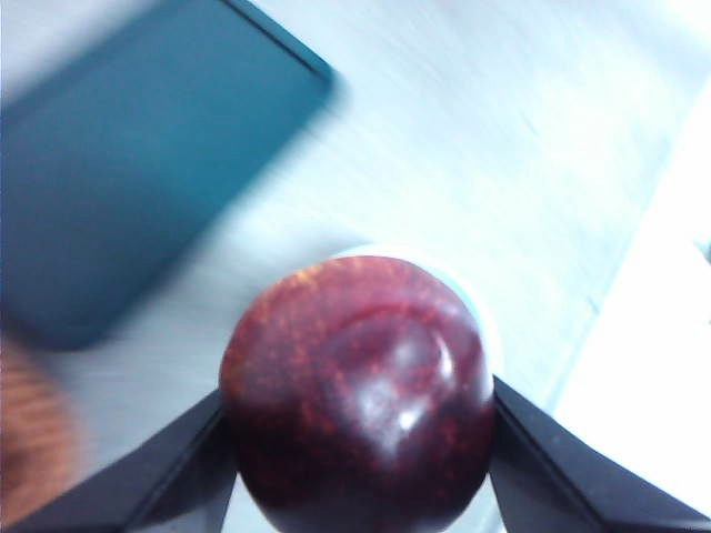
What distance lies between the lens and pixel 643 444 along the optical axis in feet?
1.194

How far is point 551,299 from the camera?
38.0 centimetres

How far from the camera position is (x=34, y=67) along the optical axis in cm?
34.1

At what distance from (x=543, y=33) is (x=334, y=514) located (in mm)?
485

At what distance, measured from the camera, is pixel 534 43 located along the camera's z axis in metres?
0.455

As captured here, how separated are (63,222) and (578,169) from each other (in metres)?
0.383

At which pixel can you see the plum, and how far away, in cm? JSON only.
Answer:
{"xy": [358, 365], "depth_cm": 8.2}

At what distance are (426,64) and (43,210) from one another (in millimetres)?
302

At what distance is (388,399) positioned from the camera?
0.265 feet

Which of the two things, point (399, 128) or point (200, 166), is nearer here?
point (200, 166)

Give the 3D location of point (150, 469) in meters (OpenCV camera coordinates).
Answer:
(-0.034, 0.032, 0.081)

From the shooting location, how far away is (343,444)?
0.079 meters

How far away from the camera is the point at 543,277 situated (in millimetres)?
384

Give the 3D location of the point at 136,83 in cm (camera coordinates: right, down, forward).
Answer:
(-15.8, -12.7, 35.1)

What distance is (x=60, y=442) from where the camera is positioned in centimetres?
22.7

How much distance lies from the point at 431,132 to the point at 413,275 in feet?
1.074

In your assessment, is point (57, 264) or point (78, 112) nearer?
point (57, 264)

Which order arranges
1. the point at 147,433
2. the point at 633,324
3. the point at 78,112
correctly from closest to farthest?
the point at 147,433 < the point at 78,112 < the point at 633,324
